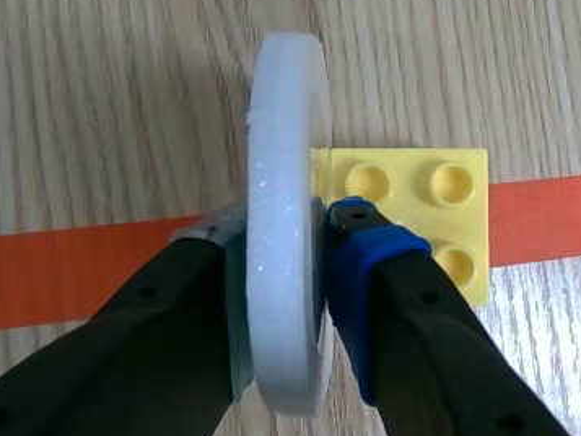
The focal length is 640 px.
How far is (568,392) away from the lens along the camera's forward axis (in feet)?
0.489

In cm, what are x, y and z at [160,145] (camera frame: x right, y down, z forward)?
(-2.9, -1.6, 14.6)

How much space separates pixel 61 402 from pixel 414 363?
3.9cm

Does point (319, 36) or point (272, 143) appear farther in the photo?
point (319, 36)

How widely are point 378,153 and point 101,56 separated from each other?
0.066 m

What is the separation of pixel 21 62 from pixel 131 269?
5.1cm

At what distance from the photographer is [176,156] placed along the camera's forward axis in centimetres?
14.6

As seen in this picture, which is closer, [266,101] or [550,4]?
[266,101]

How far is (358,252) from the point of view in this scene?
0.097 metres

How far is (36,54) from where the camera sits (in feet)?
0.478

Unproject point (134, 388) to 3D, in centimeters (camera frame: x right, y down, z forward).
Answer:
(-1.8, 1.9, 7.6)

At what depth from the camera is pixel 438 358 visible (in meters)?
0.071

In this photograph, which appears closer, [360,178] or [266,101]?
[266,101]

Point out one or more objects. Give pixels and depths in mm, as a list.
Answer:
- white disc [285,130]: 81 mm

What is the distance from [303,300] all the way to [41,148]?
9.0 centimetres

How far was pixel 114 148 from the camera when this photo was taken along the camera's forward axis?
0.146 m

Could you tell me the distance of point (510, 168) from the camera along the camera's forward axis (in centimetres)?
15.0

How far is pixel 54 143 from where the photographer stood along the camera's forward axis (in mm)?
145
